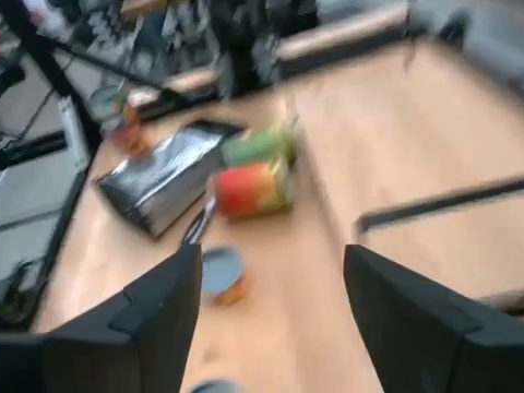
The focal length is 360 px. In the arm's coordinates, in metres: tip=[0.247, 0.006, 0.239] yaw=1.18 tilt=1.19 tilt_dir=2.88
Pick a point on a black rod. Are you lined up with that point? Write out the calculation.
Black rod: pixel (450, 200)
Going straight down, the gripper lands: below the picture
Offset right in the picture ≈ 0.137 m
Offset up in the picture ≈ 0.190 m
Picture right, in the arm's axes = (cos(yaw), sin(yaw)) = (cos(1.18), sin(1.18)) = (0.381, 0.925)
Picture up, in the arm's axes = (-sin(yaw), cos(yaw)) = (-0.925, 0.381)
Move = offset right * picture right + offset up * picture up = 0.137 * (0.381, 0.925) + 0.190 * (-0.925, 0.381) = (-0.124, 0.199) m
New position = tip + move = (0.247, 0.006) + (-0.124, 0.199) = (0.123, 0.205) m
Length of the move = sqrt((-0.124)^2 + 0.199^2) = 0.234 m
Lined up (within 0.02 m)? 0.234 >= 0.02, so no
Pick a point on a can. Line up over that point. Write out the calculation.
Can: pixel (251, 189)
Going straight down, the gripper lands: below the picture
Offset right in the picture ≈ -0.069 m
Offset up in the picture ≈ 0.267 m
Picture right, in the arm's axes = (cos(yaw), sin(yaw)) = (cos(1.18), sin(1.18)) = (0.381, 0.925)
Picture up, in the arm's axes = (-sin(yaw), cos(yaw)) = (-0.925, 0.381)
Move = offset right * picture right + offset up * picture up = -0.069 * (0.381, 0.925) + 0.267 * (-0.925, 0.381) = (-0.273, 0.038) m
New position = tip + move = (0.247, 0.006) + (-0.273, 0.038) = (-0.026, 0.044) m
Length of the move = sqrt((-0.273)^2 + 0.038^2) = 0.276 m
Already lined up (within 0.02 m)? 0.276 >= 0.02, so no
